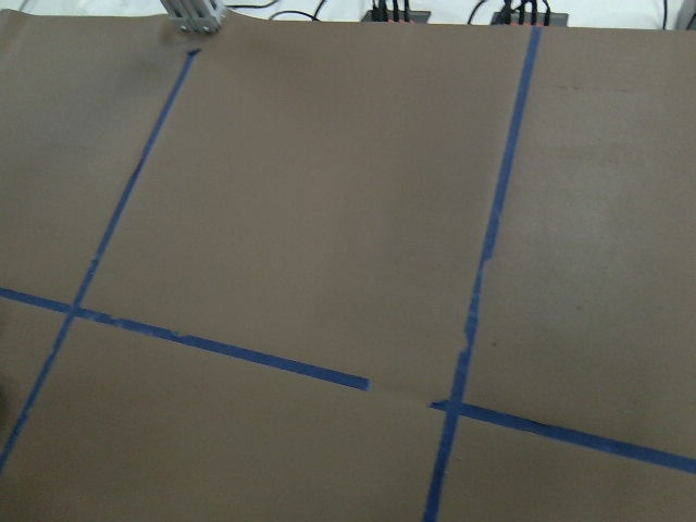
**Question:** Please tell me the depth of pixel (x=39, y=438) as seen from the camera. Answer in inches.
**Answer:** Looks like 18.7 inches.

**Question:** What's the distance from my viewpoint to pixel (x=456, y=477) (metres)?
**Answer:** 0.385 metres.

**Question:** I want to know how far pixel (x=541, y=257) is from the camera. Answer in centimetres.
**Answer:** It's roughly 43.4 centimetres from the lens.

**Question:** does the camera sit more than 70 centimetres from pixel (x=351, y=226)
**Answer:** No

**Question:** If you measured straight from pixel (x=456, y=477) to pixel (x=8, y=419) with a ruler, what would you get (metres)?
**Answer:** Just about 0.429 metres.

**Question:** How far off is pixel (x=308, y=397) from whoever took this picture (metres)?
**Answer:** Roughly 0.433 metres from the viewpoint.

